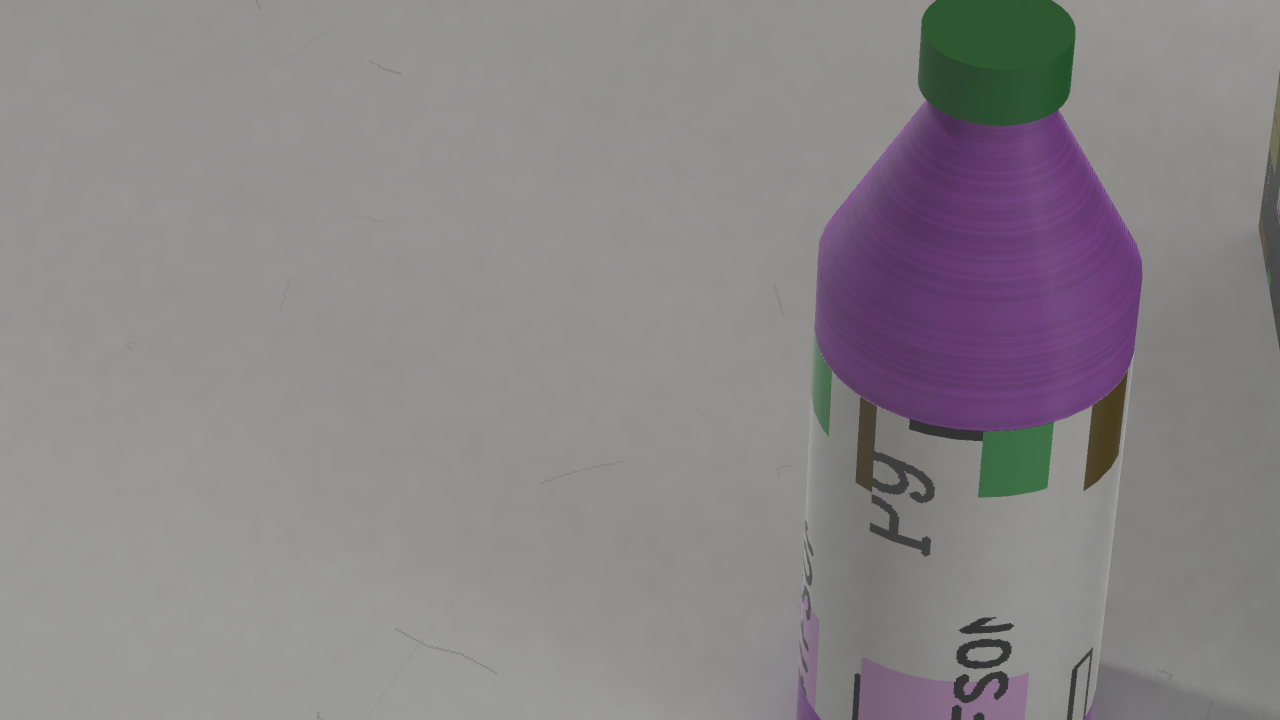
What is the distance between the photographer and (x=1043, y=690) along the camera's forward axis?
0.780 m

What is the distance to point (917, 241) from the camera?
0.720 metres

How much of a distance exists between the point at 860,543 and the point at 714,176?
24.8cm

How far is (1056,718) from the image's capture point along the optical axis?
78.9 centimetres

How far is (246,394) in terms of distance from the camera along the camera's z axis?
36.02 inches

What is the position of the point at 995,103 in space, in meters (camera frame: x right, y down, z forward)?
(0.068, -0.049, 0.704)

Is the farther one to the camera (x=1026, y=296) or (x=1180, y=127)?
(x=1180, y=127)

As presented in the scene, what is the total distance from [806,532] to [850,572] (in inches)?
0.86

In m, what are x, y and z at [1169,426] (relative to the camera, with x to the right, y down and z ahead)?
(0.131, 0.016, 0.908)

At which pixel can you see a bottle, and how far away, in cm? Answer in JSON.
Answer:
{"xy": [968, 396], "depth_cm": 72.5}

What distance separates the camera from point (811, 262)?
961 mm

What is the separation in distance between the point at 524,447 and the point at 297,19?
0.207m

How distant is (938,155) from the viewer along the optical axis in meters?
0.717

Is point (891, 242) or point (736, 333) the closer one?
point (891, 242)

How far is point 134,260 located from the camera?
3.147 feet

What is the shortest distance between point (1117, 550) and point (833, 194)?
0.159 meters

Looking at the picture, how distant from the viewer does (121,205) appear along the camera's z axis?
979 millimetres

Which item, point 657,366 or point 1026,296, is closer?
point 1026,296
